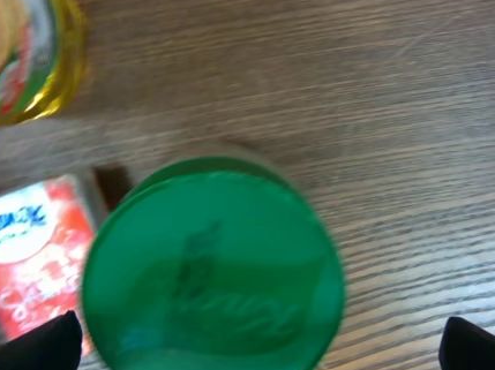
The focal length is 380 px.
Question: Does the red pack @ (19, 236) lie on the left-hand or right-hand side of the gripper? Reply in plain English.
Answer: Measured against the claw, the red pack @ (19, 236) lies left.

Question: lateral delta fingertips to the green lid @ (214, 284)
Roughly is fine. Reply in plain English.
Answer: The left/right displacement of the green lid @ (214, 284) relative to the tool tip is 1 cm left.

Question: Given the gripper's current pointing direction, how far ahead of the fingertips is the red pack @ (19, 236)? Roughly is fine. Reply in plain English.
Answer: In the pointing direction, the distance still to close between the jaws and the red pack @ (19, 236) is 5 cm.

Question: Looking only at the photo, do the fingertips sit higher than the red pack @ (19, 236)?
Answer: No.

